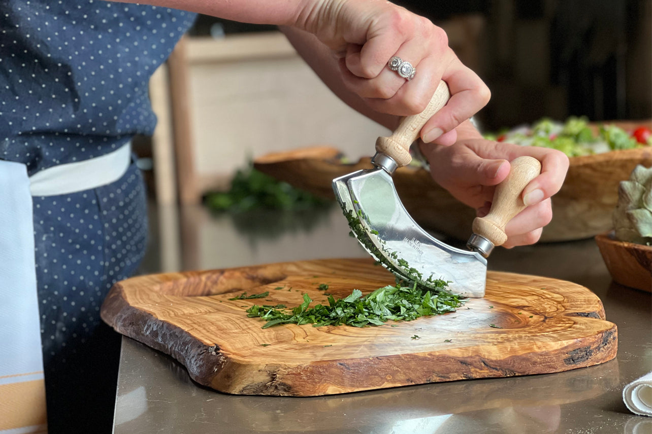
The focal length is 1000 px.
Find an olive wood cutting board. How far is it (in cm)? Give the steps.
Pixel: (355, 353)
Opposite edges: (101, 314), (613, 337)
Apparent size = sqrt((613 - 101)^2 + (337 - 314)^2) = 513 px
Actual size ≈ 39.6 cm
Depth = focal length * actual size / apparent size = 1000 * 39.6 / 513 = 77.2 cm
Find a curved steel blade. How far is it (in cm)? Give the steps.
Pixel: (405, 236)
Opposite edges: (334, 180), (482, 296)
Apparent size = sqrt((482 - 334)^2 + (296 - 180)^2) = 188 px
Actual size ≈ 15.8 cm
Depth = focal length * actual size / apparent size = 1000 * 15.8 / 188 = 84.0 cm
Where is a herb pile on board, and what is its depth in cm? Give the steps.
Pixel: (364, 308)
Opposite edges: (248, 316), (459, 300)
Apparent size = sqrt((459 - 248)^2 + (316 - 300)^2) = 212 px
Actual size ≈ 17.4 cm
Depth = focal length * actual size / apparent size = 1000 * 17.4 / 212 = 82.1 cm
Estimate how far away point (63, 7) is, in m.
0.94
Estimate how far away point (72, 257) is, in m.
0.99
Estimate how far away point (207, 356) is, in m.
0.74
